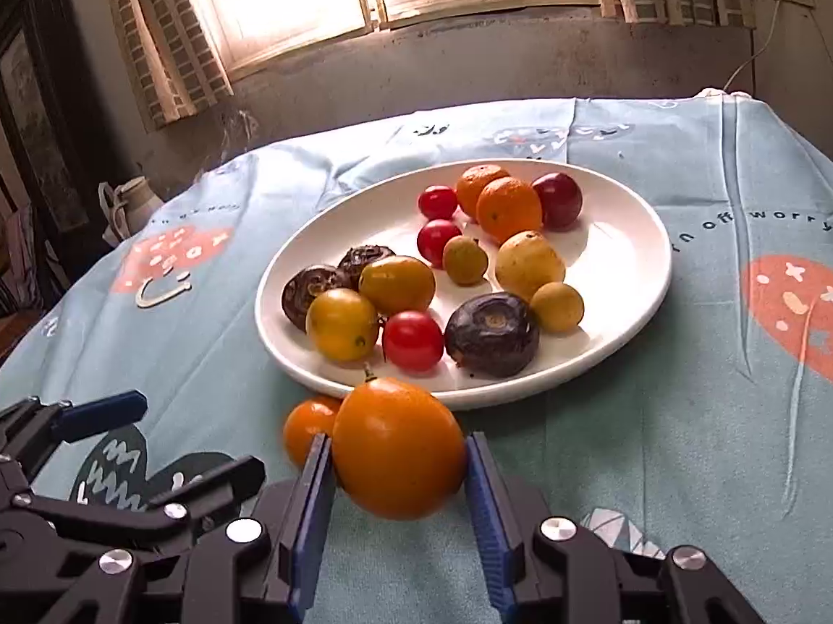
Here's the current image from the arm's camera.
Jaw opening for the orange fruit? The orange fruit has a width of 3.4 cm.
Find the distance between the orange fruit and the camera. Measured from the camera, the orange fruit is 10.6 cm away.
